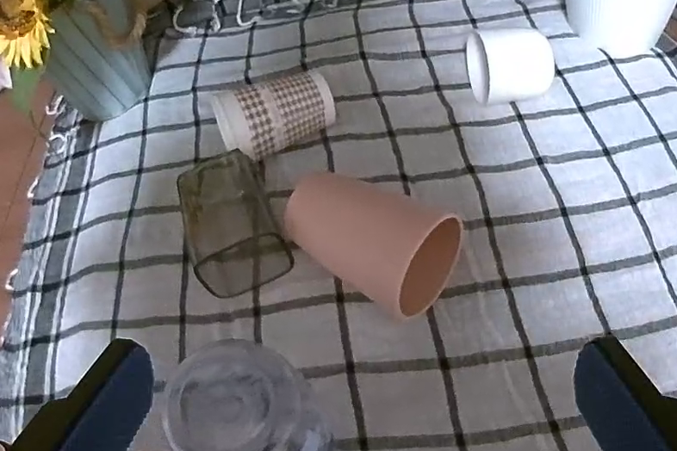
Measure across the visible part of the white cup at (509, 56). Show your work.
True size: about 6.2 cm
Opposite edges: (508, 29), (512, 103)
Size in pixels = sqrt((512 - 508)^2 + (103 - 29)^2) = 74 px
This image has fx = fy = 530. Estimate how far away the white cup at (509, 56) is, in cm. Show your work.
Distance = focal length * true size / size in pixels = 530 * 6.2 / 74 = 44.4 cm
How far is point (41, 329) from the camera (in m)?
0.38
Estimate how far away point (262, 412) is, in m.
0.21
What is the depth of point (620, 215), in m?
0.37
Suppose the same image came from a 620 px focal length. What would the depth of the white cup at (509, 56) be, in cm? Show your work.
Distance = focal length * true size / size in pixels = 620 * 6.2 / 74 = 51.9 cm
